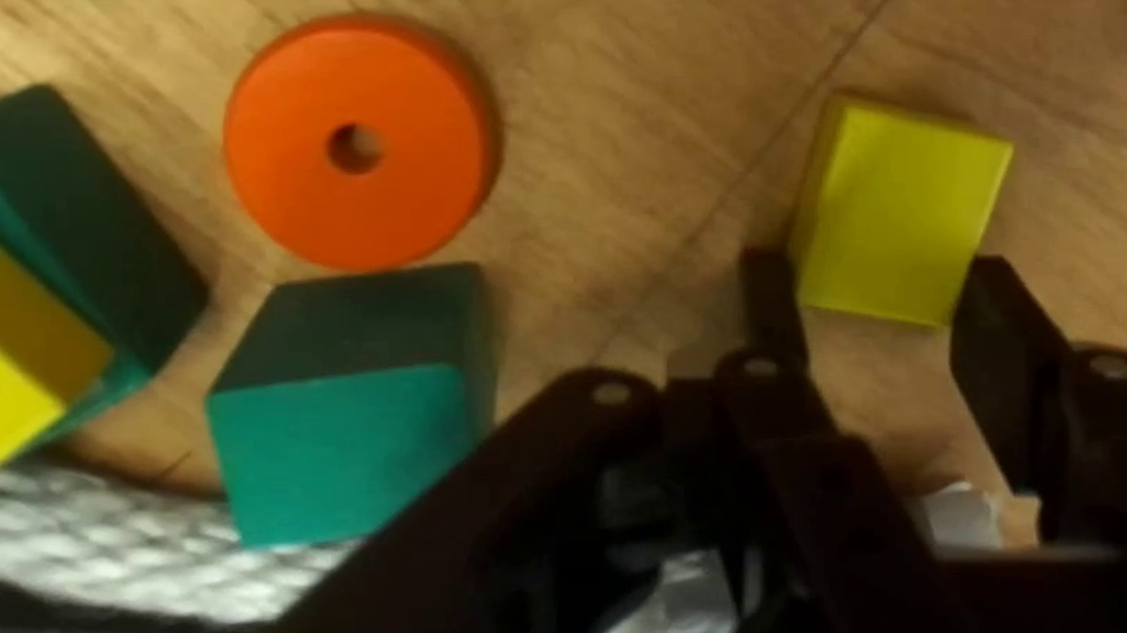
Is the breadth of the orange disc smaller than 80 millimeters? (Y/N)
Answer:
Y.
How far is the orange disc from me, looking through this camera in millimetres?
Answer:
Approximately 143 millimeters.
The orange disc near (359, 113) from the green block near (352, 394), distance in millimetres?
Answer:
roughly 39 millimeters
